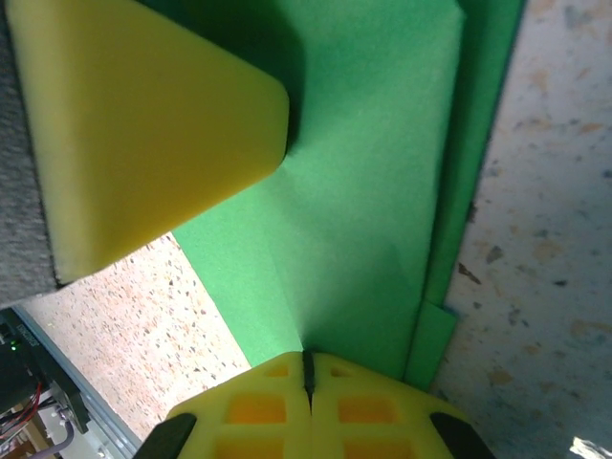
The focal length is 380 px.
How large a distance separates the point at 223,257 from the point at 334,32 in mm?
63

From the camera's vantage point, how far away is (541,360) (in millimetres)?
56

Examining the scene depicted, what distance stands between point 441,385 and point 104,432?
0.370m

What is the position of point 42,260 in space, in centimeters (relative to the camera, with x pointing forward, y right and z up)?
(4.2, -3.0, -0.3)

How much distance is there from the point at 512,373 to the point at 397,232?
0.096 feet

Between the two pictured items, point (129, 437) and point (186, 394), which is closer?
point (186, 394)

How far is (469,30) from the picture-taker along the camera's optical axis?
0.045 metres

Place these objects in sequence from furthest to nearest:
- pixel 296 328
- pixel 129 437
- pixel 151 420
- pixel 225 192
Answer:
pixel 129 437
pixel 151 420
pixel 296 328
pixel 225 192

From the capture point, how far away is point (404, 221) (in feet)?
0.202

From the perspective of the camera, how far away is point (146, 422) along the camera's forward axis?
22.7 centimetres

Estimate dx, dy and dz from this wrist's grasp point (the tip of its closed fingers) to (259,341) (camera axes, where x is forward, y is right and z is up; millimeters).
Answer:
(12, -15, 4)

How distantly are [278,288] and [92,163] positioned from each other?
0.056m

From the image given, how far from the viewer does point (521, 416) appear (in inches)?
2.45

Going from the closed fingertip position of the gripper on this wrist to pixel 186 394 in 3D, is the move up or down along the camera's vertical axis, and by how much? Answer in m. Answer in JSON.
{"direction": "down", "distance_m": 0.036}

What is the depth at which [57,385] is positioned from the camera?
0.347 meters

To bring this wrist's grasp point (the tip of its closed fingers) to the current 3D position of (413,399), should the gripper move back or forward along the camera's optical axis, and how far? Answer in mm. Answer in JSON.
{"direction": "back", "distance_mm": 26}

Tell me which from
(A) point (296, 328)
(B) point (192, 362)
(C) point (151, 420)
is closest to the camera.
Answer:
(A) point (296, 328)

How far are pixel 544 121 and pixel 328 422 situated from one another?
0.053 metres

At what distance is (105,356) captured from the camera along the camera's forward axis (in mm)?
228

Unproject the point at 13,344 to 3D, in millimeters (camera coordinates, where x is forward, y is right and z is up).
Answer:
(379, -300, -114)

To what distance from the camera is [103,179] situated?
0.139ft

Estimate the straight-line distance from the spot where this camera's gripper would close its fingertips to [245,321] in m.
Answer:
0.025

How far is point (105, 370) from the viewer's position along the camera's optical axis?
243 millimetres

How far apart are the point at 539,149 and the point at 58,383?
1.383 feet

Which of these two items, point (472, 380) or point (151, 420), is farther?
point (151, 420)

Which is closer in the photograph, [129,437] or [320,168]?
[320,168]

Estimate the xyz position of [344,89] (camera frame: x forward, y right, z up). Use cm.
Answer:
(5.9, 0.6, 2.3)
